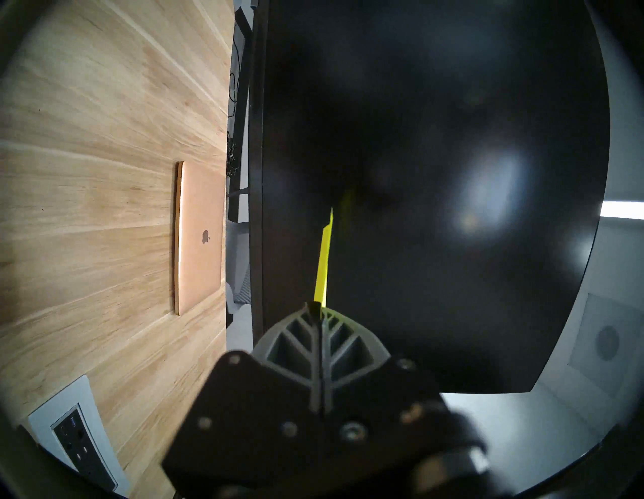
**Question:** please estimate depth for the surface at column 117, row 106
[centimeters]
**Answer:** 27.0

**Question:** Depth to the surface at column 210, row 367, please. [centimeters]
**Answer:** 65.0

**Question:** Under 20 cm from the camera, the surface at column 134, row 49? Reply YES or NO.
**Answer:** NO

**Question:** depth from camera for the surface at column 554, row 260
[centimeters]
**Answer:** 20.6

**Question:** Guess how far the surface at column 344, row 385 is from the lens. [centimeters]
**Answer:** 6.2

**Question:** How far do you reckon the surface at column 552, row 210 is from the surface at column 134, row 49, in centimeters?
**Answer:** 54.1

